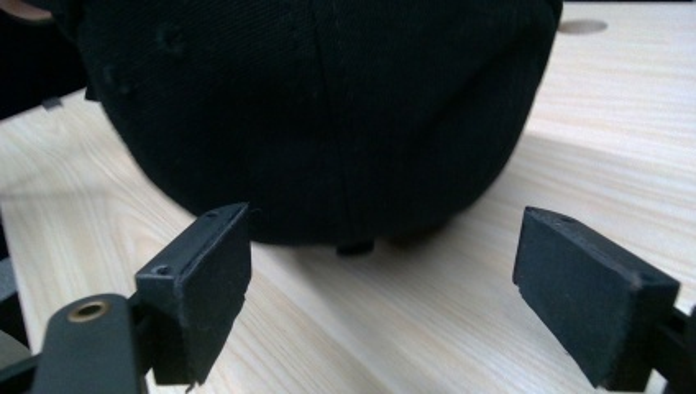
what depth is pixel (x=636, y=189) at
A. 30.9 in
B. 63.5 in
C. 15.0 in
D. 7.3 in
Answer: D
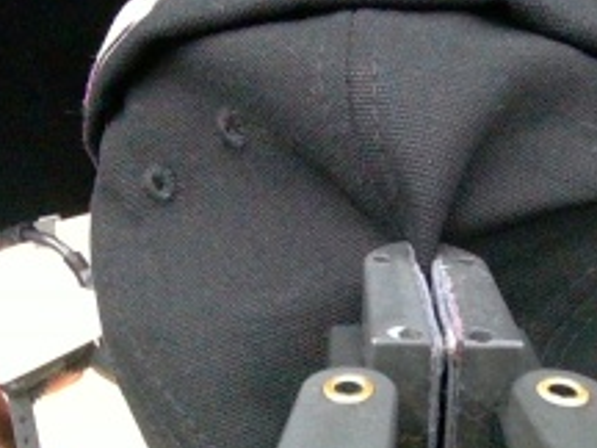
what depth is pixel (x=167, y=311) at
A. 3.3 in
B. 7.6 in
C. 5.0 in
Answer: C
